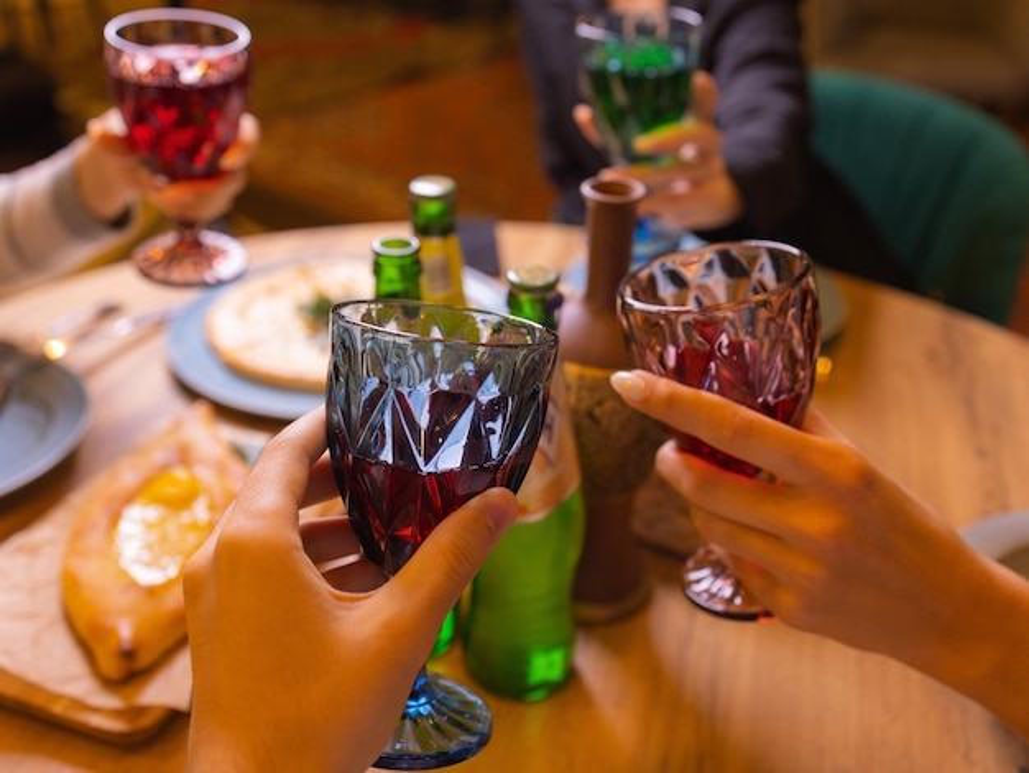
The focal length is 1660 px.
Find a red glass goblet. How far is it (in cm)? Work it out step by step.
Location: (727, 356)
Endpoints: (727, 244), (730, 615)
Size in the image = √((730 − 727)² + (615 − 244)²) = 371 px
Physical size ≈ 17.1 cm
Depth = focal length × physical size / size in the image = 1660 × 17.1 / 371 = 76.5 cm
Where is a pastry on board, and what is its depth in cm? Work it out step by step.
Location: (147, 540)
Endpoints: (94, 665), (206, 402)
Size in the image = √((206 − 94)² + (665 − 402)²) = 286 px
Physical size ≈ 14.8 cm
Depth = focal length × physical size / size in the image = 1660 × 14.8 / 286 = 85.9 cm
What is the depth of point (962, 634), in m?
0.767
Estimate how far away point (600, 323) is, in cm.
84.1
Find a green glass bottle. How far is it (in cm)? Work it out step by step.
Location: (531, 546)
Endpoints: (518, 698), (554, 273)
Size in the image = √((554 − 518)² + (698 − 273)²) = 427 px
Physical size ≈ 20.7 cm
Depth = focal length × physical size / size in the image = 1660 × 20.7 / 427 = 80.5 cm
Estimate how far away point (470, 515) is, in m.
0.676
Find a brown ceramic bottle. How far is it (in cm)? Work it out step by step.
Location: (605, 411)
Endpoints: (602, 181), (609, 619)
Size in the image = √((609 − 602)² + (619 − 181)²) = 438 px
Physical size ≈ 22.2 cm
Depth = focal length × physical size / size in the image = 1660 × 22.2 / 438 = 84.1 cm
